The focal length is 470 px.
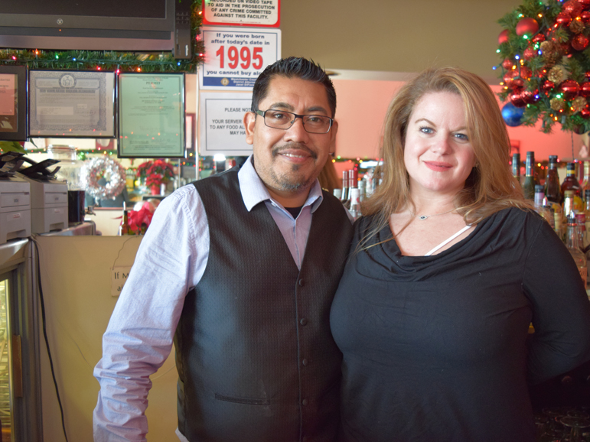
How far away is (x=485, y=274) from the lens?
1.05 m

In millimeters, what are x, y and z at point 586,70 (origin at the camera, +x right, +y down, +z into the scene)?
(1560, -805, 2470)

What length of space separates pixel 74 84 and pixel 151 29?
0.42 meters

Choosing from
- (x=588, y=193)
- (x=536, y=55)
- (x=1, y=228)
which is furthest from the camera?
(x=536, y=55)

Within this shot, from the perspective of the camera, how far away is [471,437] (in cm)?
104

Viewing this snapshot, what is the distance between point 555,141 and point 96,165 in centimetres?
689

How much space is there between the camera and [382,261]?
1175 mm

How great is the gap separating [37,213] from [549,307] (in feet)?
5.60

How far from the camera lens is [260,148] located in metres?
1.27

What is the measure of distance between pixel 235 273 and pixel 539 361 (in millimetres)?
797

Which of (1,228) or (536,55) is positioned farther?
(536,55)

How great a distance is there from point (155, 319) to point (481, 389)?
30.5 inches

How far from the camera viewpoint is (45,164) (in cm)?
179

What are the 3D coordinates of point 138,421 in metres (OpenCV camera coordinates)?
(-0.37, 0.48, 1.11)

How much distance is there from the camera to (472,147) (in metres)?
1.16

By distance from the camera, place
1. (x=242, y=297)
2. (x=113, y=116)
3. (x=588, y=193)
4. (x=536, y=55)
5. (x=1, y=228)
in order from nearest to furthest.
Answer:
(x=242, y=297) < (x=1, y=228) < (x=588, y=193) < (x=113, y=116) < (x=536, y=55)

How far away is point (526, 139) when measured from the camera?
7129 mm

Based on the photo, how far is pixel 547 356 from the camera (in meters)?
1.15

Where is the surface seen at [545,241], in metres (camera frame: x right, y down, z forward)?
(0.57, 0.05, 1.05)

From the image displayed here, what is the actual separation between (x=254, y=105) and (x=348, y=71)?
369 cm

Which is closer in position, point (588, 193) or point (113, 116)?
point (588, 193)

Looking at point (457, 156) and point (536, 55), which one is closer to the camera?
point (457, 156)

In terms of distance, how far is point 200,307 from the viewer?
116 centimetres
